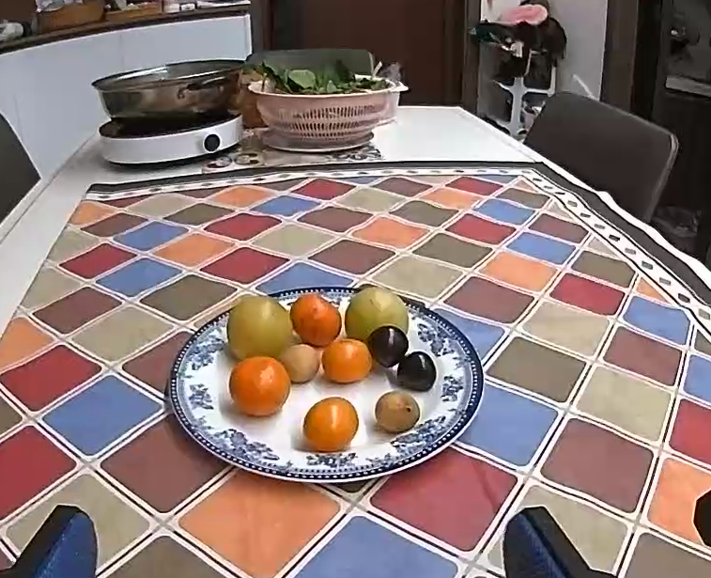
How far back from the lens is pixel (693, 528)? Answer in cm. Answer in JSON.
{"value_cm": 28.7}
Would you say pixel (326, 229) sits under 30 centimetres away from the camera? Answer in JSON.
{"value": false}
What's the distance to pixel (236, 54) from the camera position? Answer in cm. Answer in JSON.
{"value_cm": 192.5}
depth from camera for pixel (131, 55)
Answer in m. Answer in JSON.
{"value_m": 1.832}
